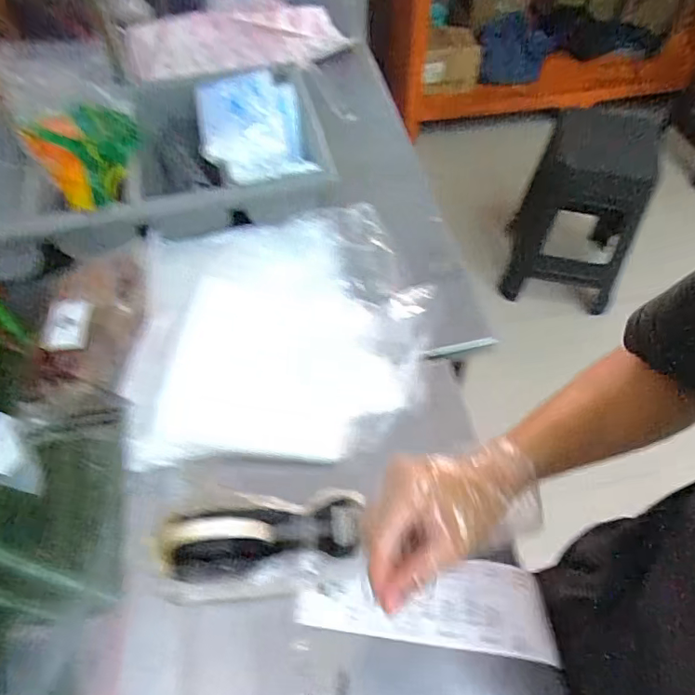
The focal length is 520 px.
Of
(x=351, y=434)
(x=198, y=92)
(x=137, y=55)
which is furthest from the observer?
(x=137, y=55)

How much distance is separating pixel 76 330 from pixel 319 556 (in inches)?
13.97

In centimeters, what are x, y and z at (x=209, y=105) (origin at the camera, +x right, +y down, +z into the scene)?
(-17.3, -30.6, 71.9)

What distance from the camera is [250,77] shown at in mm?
753

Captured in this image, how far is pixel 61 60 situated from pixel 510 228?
1460mm

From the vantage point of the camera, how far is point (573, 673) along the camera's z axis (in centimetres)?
41.9

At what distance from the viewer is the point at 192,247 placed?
2.171 feet

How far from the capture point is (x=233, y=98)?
0.74 metres

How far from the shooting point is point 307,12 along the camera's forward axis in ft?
3.37

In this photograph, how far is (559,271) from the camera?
1587 mm

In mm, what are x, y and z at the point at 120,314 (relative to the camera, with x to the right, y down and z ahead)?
(-244, -32, 593)

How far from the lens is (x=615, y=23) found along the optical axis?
2.13 meters

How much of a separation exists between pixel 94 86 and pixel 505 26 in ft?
5.12

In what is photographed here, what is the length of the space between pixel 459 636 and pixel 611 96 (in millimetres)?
2486

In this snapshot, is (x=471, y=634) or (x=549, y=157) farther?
(x=549, y=157)

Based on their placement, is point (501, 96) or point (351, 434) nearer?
point (351, 434)

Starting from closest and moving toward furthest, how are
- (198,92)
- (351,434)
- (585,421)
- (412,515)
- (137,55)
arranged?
(412,515) < (585,421) < (351,434) < (198,92) < (137,55)

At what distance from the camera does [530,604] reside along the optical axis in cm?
44.8

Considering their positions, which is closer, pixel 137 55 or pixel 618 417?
pixel 618 417

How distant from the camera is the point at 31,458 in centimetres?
57.0

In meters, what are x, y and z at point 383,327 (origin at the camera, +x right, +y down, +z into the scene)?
(0.045, -0.020, 0.613)

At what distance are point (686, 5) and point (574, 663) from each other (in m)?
2.21

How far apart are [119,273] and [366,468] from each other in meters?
0.36
